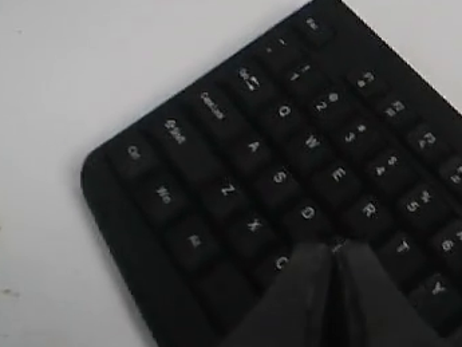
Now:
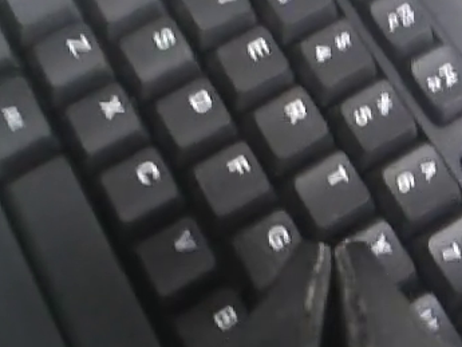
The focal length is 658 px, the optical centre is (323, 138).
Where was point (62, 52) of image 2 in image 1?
[219, 195]
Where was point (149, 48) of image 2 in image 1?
[271, 184]
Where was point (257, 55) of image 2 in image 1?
[339, 177]
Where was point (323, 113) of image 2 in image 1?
[387, 208]
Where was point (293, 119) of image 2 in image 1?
[368, 214]
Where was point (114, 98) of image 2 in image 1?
[255, 220]
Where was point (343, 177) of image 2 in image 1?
[406, 247]
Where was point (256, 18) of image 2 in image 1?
[334, 154]
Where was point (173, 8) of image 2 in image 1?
[281, 156]
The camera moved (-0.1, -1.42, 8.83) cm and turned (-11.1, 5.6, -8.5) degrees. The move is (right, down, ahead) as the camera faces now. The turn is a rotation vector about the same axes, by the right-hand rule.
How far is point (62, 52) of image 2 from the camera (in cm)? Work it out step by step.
Match in image 1: (219, 195)
Lens distortion: small
Without the rotation = (219, 195) rotated by (11.1, -5.6, 8.5) degrees = (153, 46)
Disparity in x = 153 − 62 = 91 px
Pixels from centre = 153 − 323 = -170 px
Depth = (focal length × move right − pixels from centre × move ahead) ÷ disparity = (658 × (-0.1) − (-170) × 8.83) ÷ 91 = (-65.8 − (-1501.1)) ÷ 91 = 1435.3 ÷ 91 = 15.8 cm
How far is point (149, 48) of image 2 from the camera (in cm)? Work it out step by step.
Match in image 1: (271, 184)
Lens distortion: small
Without the rotation = (271, 184) rotated by (11.1, -5.6, 8.5) degrees = (208, 43)
Disparity in x = 208 − 149 = 59 px
Pixels from centre = 208 − 323 = -115 px
Depth = (focal length × move right − pixels from centre × move ahead) ÷ disparity = (658 × (-0.1) − (-115) × 8.83) ÷ 59 = (-65.8 − (-1015.45)) ÷ 59 = 949.65 ÷ 59 = 16.1 cm
